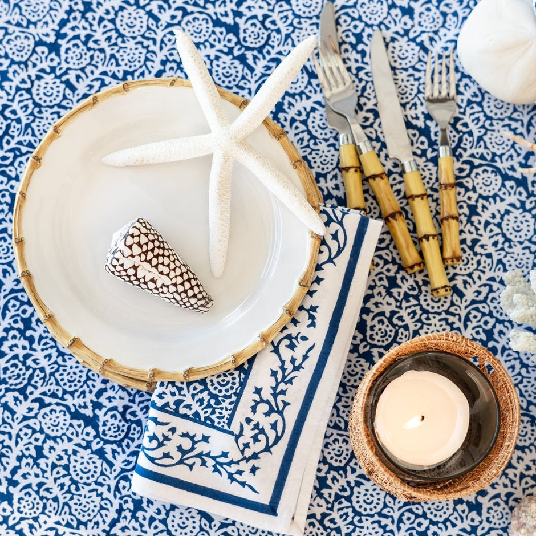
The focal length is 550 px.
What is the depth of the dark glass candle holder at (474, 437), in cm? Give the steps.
Opposite edges: (365, 417), (499, 417)
Physical size ≈ 13.3 cm
Size in pixels = 499 - 365 = 134 px
Distance = focal length × physical size / size in pixels = 550 × 13.3 / 134 = 54.6 cm
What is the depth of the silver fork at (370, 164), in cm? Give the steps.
Opposite edges: (321, 47), (410, 273)
Physical size ≈ 28.7 cm
Size in pixels = √((410 - 321)² + (273 - 47)²) = 243 px
Distance = focal length × physical size / size in pixels = 550 × 28.7 / 243 = 65.0 cm
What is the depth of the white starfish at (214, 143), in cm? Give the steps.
Opposite edges: (314, 37), (216, 277)
Physical size ≈ 26.9 cm
Size in pixels = √((314 - 216)² + (277 - 37)²) = 259 px
Distance = focal length × physical size / size in pixels = 550 × 26.9 / 259 = 57.1 cm
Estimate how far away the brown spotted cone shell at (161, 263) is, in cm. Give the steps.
Opposite edges: (121, 227), (205, 312)
Physical size ≈ 12.2 cm
Size in pixels = √((205 - 121)² + (312 - 227)²) = 120 px
Distance = focal length × physical size / size in pixels = 550 × 12.2 / 120 = 55.9 cm
